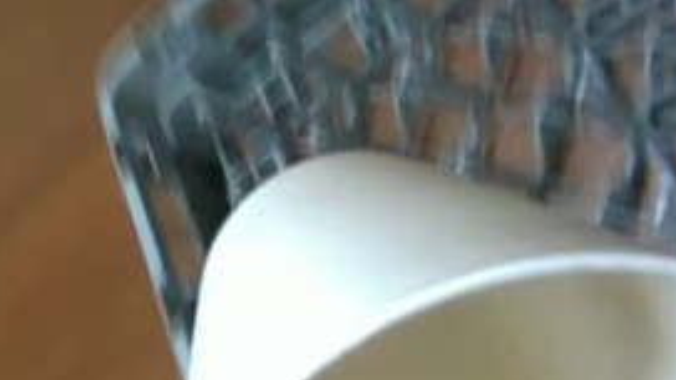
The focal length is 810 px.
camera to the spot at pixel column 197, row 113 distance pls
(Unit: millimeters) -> 502
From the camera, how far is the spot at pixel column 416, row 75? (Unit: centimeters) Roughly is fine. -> 46
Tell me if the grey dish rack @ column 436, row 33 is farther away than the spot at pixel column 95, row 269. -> no
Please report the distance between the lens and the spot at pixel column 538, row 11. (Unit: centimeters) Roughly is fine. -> 43
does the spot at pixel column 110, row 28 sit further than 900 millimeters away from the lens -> no
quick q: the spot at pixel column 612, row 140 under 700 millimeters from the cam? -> yes
